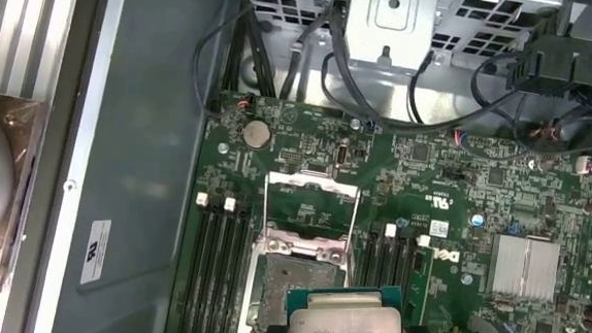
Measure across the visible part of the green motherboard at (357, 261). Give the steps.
Real span ≈ 30.1 cm
Edge pixels: (184, 230), (587, 302)
Span in pixels = √((587 - 184)² + (302 - 230)²) = 409 px
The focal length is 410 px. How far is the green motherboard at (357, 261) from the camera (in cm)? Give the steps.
Depth = focal length × real span / span in pixels = 410 × 30.1 / 409 = 30.2 cm
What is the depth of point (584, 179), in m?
0.302
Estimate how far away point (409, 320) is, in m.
0.275
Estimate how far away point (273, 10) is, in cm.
30.3
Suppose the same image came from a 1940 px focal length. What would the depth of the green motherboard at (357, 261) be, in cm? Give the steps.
Depth = focal length × real span / span in pixels = 1940 × 30.1 / 409 = 142.8 cm
